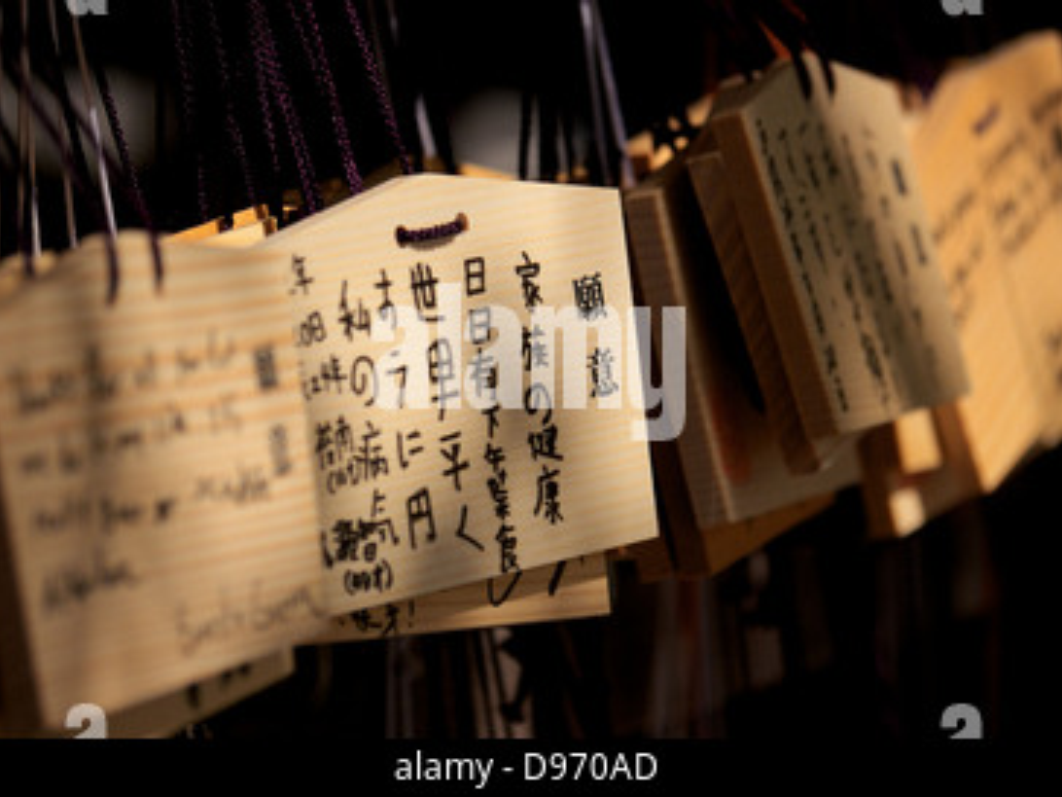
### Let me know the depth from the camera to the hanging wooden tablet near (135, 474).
about 382 mm

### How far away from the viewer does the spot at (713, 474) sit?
about 532 mm

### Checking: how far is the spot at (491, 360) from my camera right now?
about 471 mm

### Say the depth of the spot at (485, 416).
about 467 mm

